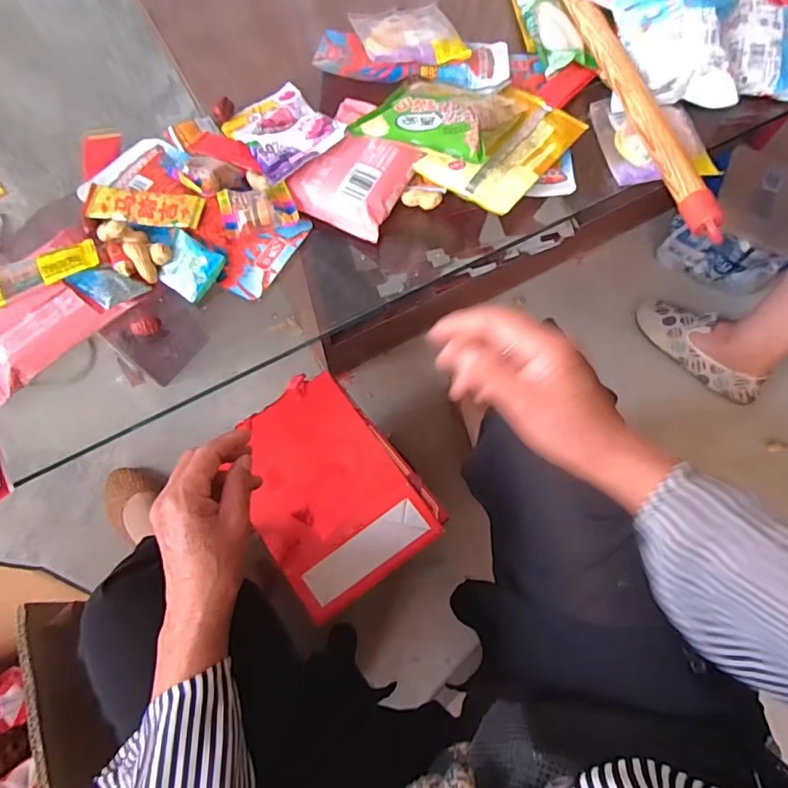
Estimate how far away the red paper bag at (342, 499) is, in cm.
66.2
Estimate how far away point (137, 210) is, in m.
0.46
